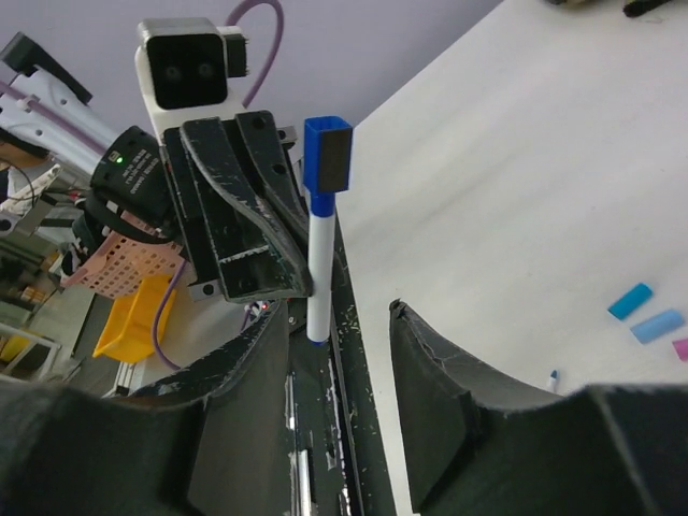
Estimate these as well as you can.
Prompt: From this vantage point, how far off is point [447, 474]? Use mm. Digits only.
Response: 67

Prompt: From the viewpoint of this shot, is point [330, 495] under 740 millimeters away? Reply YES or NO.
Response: YES

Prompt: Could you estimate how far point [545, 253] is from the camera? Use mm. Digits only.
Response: 381

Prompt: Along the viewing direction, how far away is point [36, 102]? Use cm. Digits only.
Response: 35.8

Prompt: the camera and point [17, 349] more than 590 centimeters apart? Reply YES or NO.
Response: NO

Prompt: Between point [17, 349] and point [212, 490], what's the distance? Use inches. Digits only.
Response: 207.6

